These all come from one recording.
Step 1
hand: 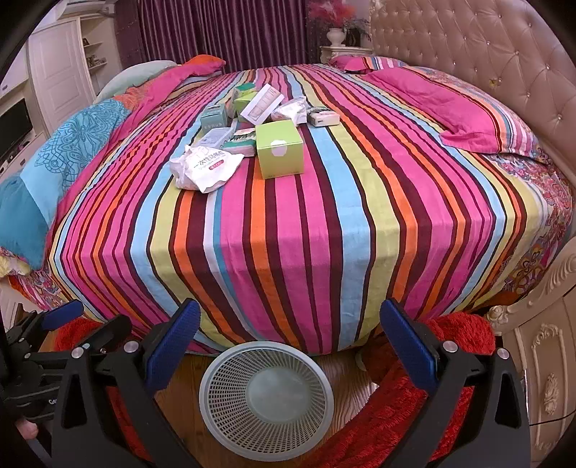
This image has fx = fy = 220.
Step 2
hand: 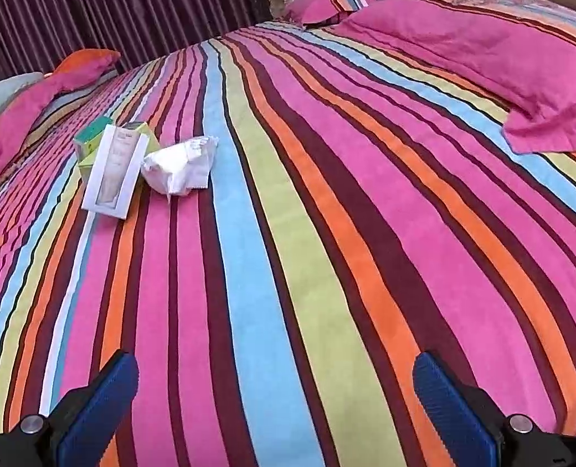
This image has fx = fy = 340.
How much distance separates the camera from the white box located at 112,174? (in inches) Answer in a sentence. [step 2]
The white box located at 112,174 is at a depth of 11.4 in.
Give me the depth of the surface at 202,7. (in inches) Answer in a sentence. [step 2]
The surface at 202,7 sits 88.8 in from the camera.
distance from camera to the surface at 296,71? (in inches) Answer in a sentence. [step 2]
Judging by eye, the surface at 296,71 is 21.7 in from the camera.
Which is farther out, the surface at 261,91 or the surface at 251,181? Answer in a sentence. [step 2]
Between the surface at 261,91 and the surface at 251,181, the greater distance from the camera belongs to the surface at 261,91.
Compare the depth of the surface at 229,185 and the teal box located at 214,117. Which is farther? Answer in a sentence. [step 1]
Ranking the surface at 229,185 and the teal box located at 214,117 by depth, the farther comes out as the teal box located at 214,117.
